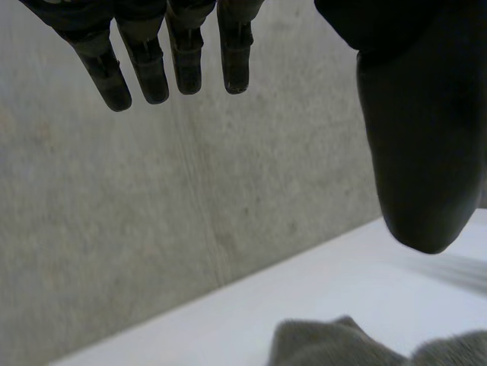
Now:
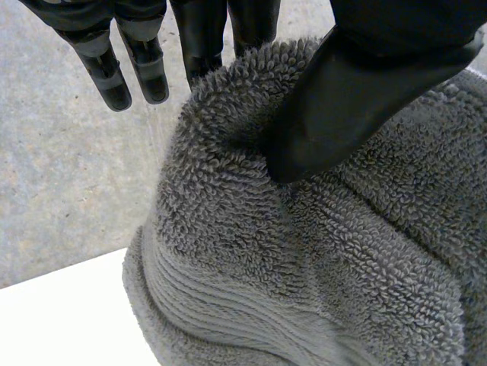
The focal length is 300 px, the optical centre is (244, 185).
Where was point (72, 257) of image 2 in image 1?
[122, 323]
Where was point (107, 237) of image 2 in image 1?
[154, 301]
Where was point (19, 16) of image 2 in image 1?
[72, 100]
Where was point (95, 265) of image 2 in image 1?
[144, 332]
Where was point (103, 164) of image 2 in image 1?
[149, 228]
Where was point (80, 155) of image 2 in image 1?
[127, 221]
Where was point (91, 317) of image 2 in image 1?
out of view
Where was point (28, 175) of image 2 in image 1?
[80, 246]
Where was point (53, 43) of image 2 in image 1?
[101, 120]
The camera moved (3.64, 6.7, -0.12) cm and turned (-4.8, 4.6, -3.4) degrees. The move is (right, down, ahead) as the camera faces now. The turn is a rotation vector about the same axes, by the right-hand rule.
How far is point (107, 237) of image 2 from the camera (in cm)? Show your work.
In image 1: (154, 301)
Lens distortion: small
Without the rotation = (154, 301) rotated by (4.8, -4.6, 3.4) degrees = (124, 270)
Parallax in y = 270 - 237 = 33 px
Pixels from centre = 270 - 185 = 85 px
Depth = (focal length * move down - pixels from centre * move ahead) / parallax = (300 * 6.7 - 85 * (-0.12)) / 33 = (2010 - (-10.2)) / 33 = 2020.2 / 33 = 61.2 cm
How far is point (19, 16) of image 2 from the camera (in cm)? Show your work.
In image 1: (72, 100)
Lens distortion: small
Without the rotation = (72, 100) rotated by (4.8, -4.6, 3.4) degrees = (39, 55)
Parallax in y = 55 - 16 = 39 px
Pixels from centre = 55 - 185 = -130 px
Depth = (focal length * move down - pixels from centre * move ahead) / parallax = (300 * 6.7 - (-130) * (-0.12)) / 39 = (2010 - 15.6) / 39 = 1994.4 / 39 = 51.1 cm
